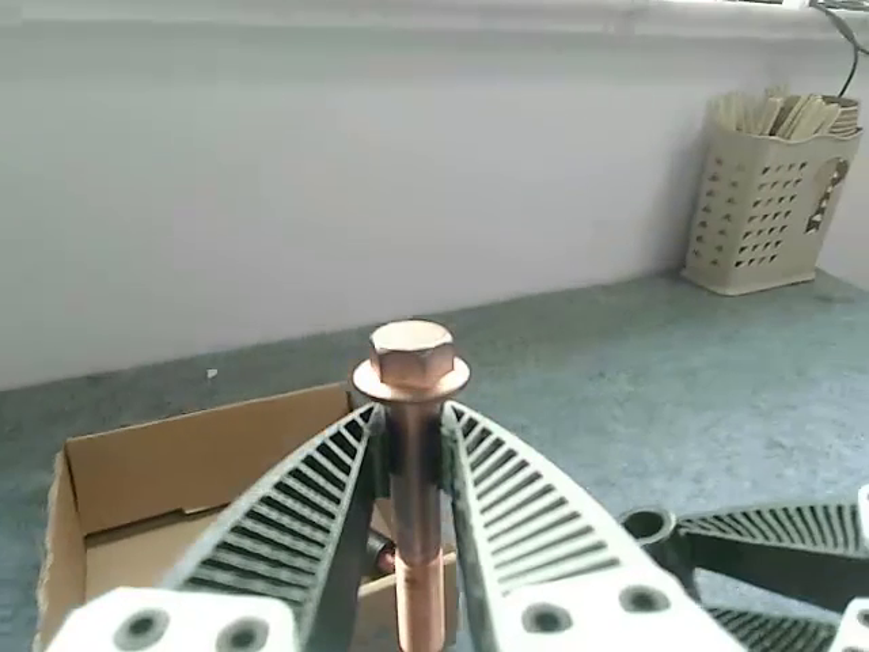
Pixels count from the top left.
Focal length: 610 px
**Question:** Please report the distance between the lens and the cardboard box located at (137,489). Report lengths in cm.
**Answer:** 32.6 cm

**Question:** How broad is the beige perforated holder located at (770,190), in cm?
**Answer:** 14.7 cm

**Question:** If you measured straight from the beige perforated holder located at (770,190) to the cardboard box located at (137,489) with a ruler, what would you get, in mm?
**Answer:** 596 mm

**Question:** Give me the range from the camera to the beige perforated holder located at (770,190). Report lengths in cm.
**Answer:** 59.7 cm

